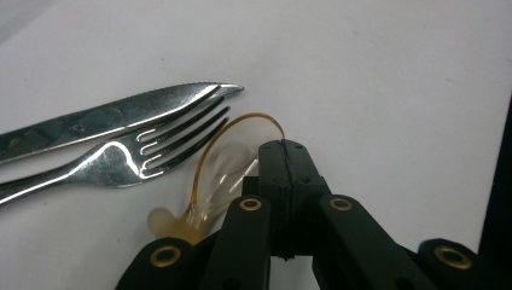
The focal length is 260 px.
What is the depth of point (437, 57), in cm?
14.3
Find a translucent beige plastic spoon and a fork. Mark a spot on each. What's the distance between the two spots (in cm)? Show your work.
Translucent beige plastic spoon: pixel (228, 161), depth ≈ 9.8 cm
Fork: pixel (132, 158), depth ≈ 11.0 cm
Offset across the image ≈ 4.2 cm
Depth offset = 11.0 - 9.8 = 1.2 cm
Distance = √(offset across the image² + depth offset²) = √(4.2² + 1.2²) = 4.4 cm
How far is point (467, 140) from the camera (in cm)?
12.5
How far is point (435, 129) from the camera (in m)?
0.13
